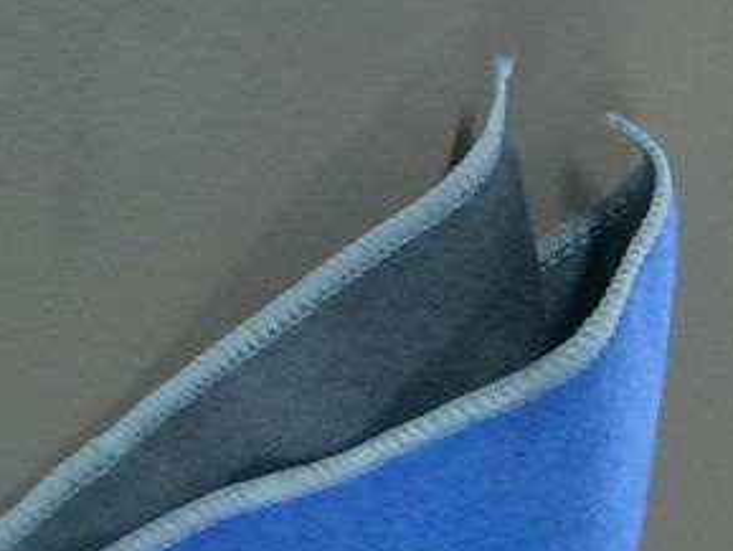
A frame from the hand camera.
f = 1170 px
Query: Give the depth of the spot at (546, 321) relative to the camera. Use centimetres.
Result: approx. 26.9 cm
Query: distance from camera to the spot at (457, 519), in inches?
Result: approx. 10.0 in
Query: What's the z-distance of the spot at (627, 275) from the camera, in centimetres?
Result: approx. 24.5 cm
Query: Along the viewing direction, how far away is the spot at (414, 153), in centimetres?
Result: approx. 27.6 cm
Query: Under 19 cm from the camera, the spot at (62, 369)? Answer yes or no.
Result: no
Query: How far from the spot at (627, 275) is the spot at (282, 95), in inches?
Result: approx. 3.4 in
